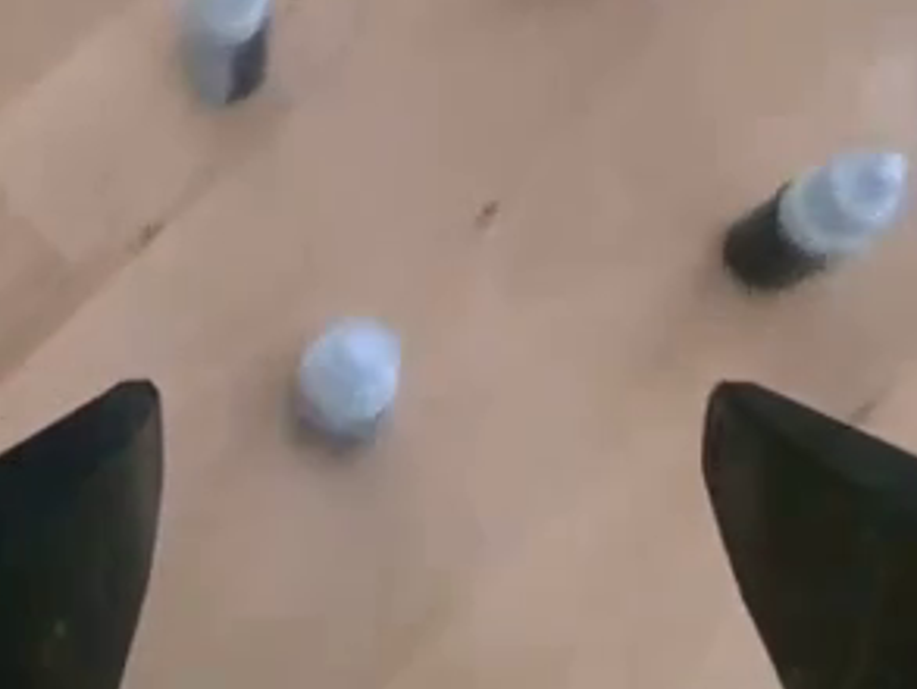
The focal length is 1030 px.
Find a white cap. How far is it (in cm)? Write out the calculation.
Pixel: (843, 202)
Edges: (829, 165), (869, 243)
Span in pixels = √((869 - 829)² + (243 - 165)²) = 88 px
Actual span ≈ 1.7 cm
Distance from the camera = focal length × actual span / span in pixels = 1030 × 1.7 / 88 = 19.9 cm
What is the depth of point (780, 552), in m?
0.089
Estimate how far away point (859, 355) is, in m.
0.227
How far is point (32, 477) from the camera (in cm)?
8.1
